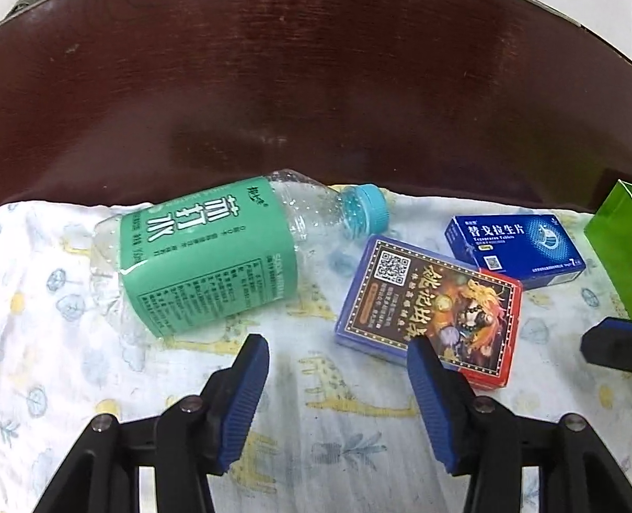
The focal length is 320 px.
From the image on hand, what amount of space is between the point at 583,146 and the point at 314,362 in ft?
0.778

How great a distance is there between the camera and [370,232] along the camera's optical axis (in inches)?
6.62

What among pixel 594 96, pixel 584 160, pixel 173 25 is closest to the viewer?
pixel 173 25

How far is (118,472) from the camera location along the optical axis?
0.054m

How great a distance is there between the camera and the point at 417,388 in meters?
0.099

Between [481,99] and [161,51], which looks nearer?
[161,51]

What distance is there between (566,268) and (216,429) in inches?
8.85

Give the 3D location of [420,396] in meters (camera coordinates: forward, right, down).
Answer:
(0.094, 0.033, 0.046)

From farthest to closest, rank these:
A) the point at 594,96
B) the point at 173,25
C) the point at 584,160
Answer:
1. the point at 584,160
2. the point at 594,96
3. the point at 173,25

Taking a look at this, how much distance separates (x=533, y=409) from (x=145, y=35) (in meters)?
0.270

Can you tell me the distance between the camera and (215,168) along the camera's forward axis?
0.171 meters

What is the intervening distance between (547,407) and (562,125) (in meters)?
0.179

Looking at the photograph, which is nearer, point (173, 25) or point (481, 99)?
point (173, 25)

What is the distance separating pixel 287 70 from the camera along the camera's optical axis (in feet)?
0.439

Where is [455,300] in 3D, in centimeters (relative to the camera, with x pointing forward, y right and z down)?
(14.2, 6.6, 2.1)

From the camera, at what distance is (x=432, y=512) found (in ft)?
0.318

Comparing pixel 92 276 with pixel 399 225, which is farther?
pixel 399 225

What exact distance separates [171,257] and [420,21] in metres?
0.152

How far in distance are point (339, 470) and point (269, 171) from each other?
15.5 centimetres

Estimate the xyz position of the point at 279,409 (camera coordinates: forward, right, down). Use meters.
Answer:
(0.129, -0.017, 0.066)

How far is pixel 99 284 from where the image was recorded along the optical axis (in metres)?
0.111

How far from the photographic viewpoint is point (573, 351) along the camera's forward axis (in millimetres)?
148

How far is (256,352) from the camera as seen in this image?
0.352ft
